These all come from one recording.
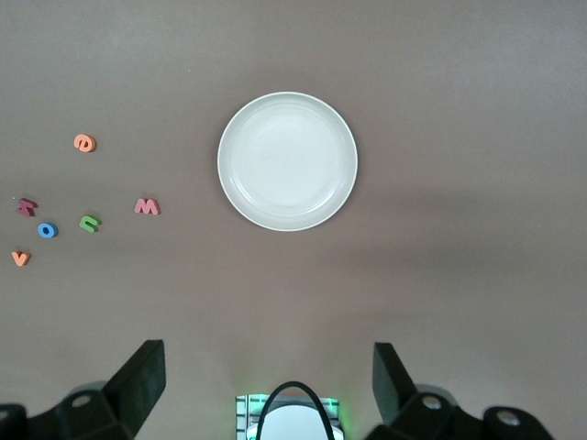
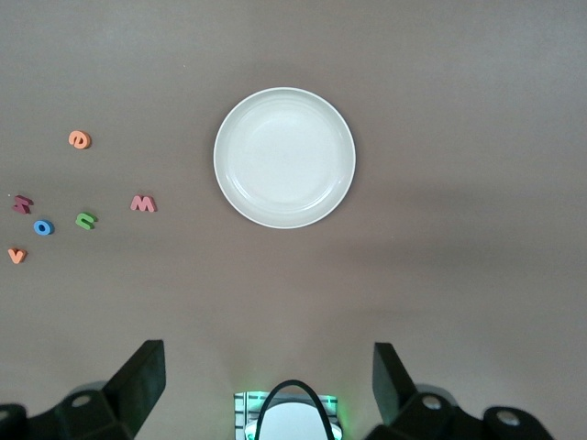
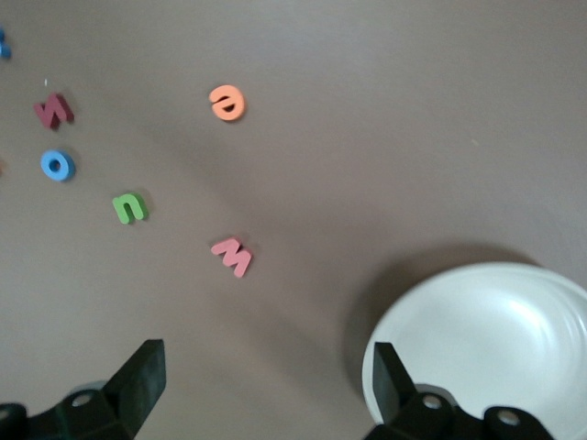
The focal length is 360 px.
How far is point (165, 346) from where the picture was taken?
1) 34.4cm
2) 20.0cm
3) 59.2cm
1
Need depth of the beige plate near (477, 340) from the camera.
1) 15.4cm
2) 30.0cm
2
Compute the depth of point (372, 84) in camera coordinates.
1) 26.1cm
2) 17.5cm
1
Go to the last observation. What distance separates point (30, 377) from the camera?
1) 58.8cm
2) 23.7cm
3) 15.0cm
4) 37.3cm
4
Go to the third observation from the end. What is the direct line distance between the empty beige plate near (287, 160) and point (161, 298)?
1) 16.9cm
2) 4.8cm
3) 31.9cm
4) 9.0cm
3
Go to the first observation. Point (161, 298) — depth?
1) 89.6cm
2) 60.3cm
2
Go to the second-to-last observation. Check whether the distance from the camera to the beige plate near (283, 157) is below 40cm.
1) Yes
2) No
2
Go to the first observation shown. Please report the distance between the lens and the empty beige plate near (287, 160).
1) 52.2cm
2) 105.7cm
1
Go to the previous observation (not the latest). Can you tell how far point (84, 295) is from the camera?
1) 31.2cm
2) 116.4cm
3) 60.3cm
3
